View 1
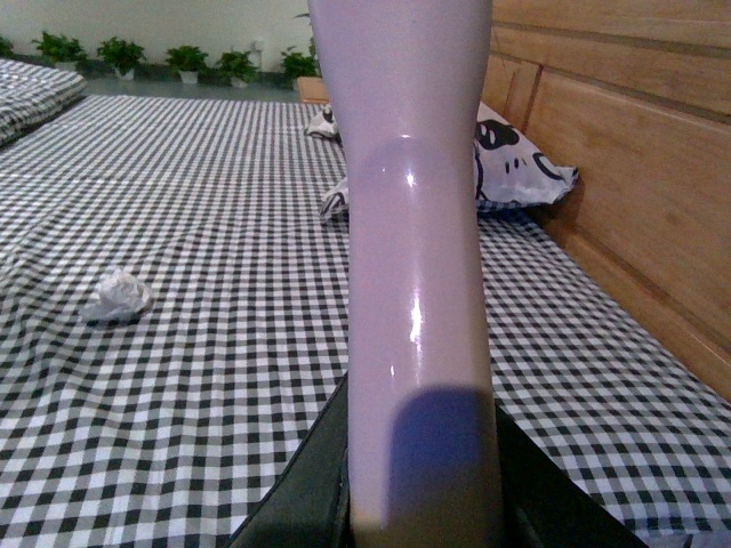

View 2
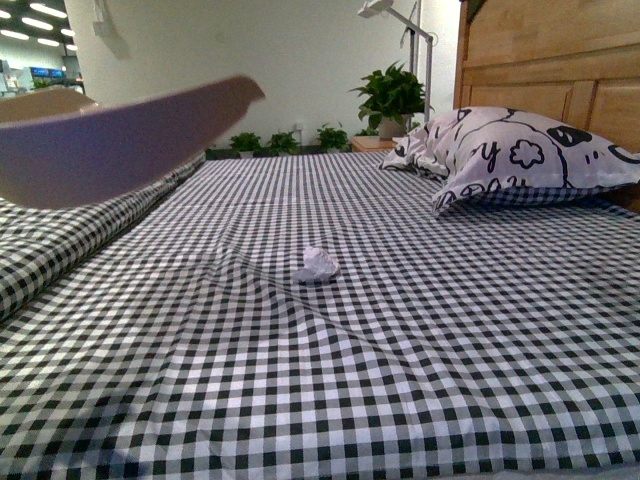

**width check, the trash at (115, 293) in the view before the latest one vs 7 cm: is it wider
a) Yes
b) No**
b

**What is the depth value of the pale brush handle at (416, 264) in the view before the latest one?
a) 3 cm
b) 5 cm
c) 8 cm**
c

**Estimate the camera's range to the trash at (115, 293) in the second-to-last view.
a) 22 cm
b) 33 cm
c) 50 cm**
c

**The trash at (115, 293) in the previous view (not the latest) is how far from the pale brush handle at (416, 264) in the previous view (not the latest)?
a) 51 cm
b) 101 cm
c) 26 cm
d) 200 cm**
a

